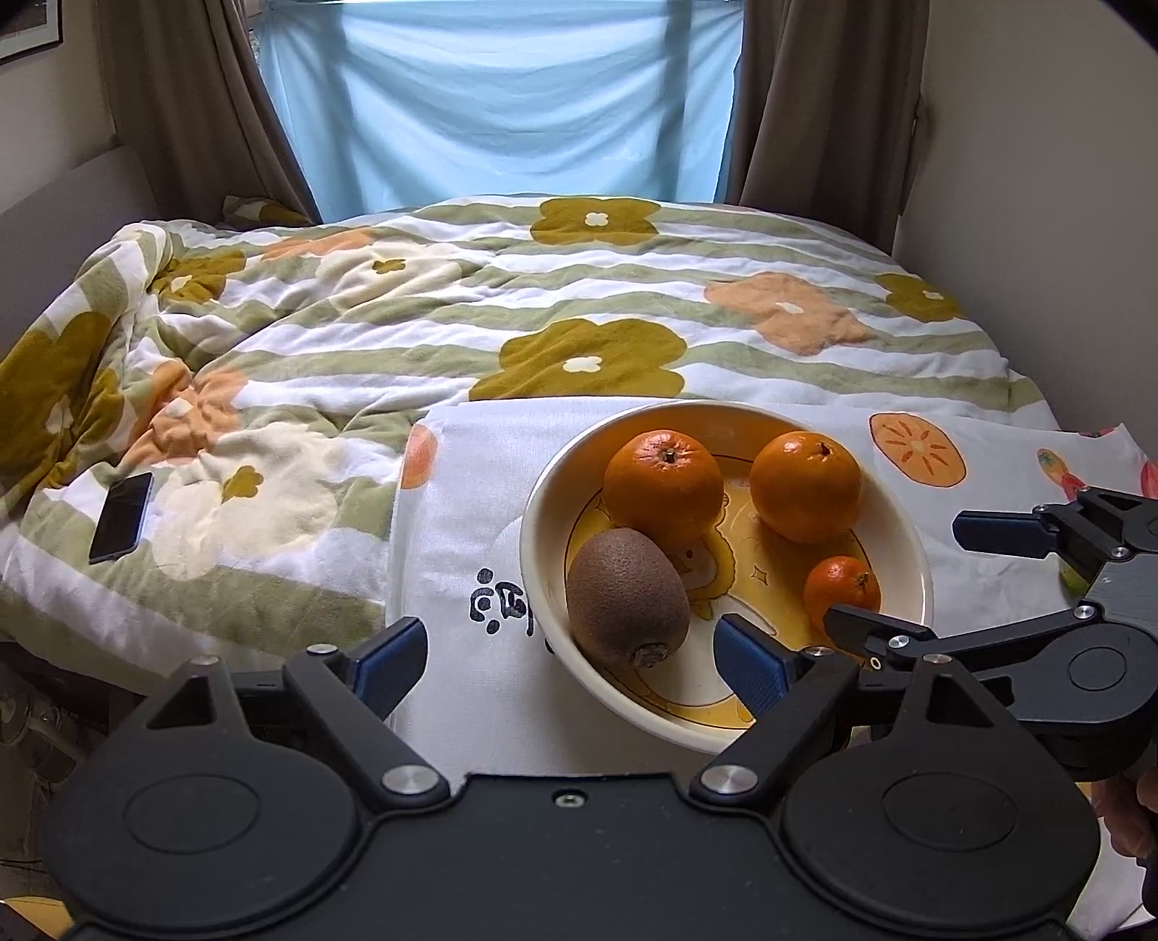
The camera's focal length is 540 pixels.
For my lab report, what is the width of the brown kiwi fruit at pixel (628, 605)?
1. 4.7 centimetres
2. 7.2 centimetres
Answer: 1. 4.7 centimetres
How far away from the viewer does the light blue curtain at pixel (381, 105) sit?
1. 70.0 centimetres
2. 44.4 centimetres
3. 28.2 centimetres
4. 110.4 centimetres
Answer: 4. 110.4 centimetres
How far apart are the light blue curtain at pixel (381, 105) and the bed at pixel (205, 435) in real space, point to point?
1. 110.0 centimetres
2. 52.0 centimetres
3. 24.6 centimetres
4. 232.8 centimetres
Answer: 1. 110.0 centimetres
